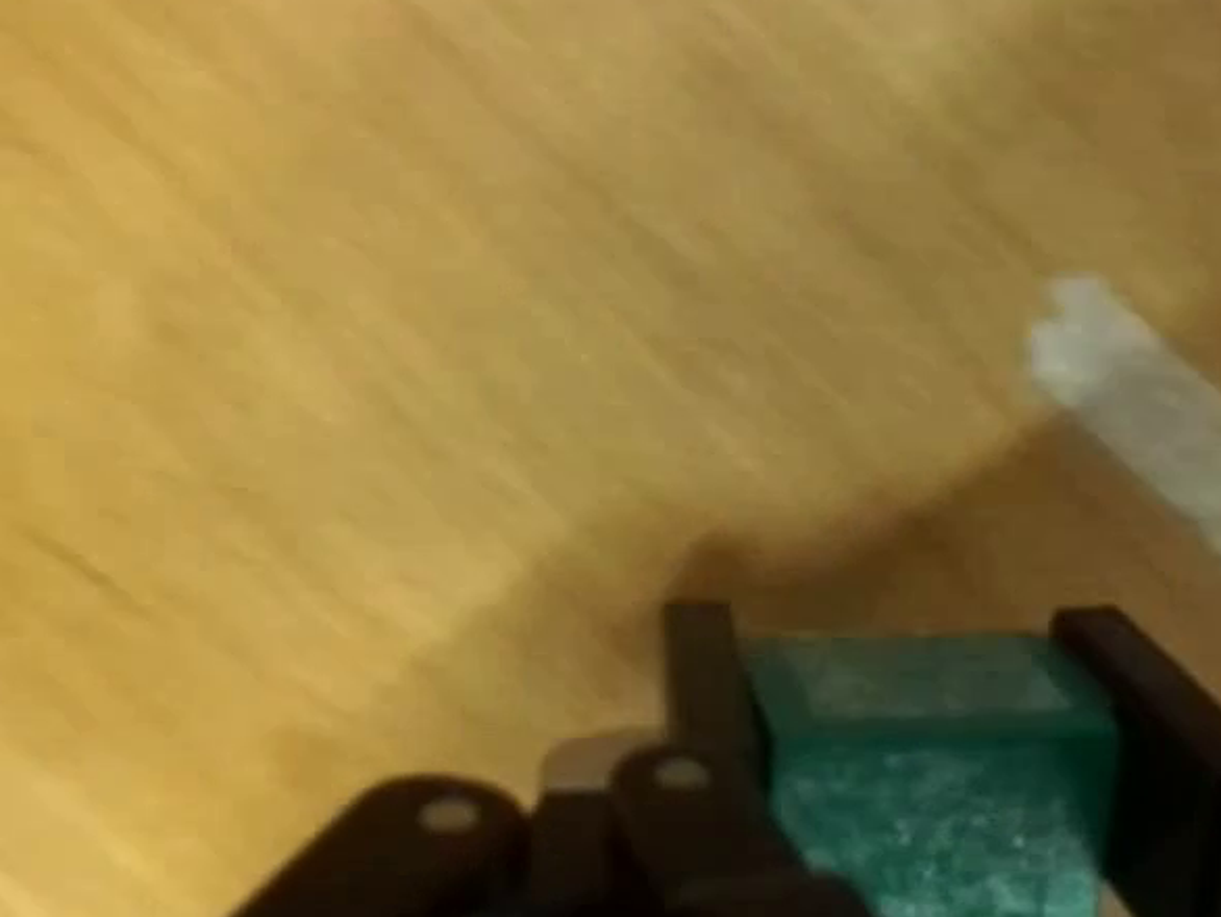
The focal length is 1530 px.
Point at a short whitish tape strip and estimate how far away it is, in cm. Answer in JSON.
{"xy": [1182, 436], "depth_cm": 17.6}
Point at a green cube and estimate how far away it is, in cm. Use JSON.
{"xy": [944, 838], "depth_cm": 14.6}
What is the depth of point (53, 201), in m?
0.194
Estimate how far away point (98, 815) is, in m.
0.225
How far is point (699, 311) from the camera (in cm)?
18.3
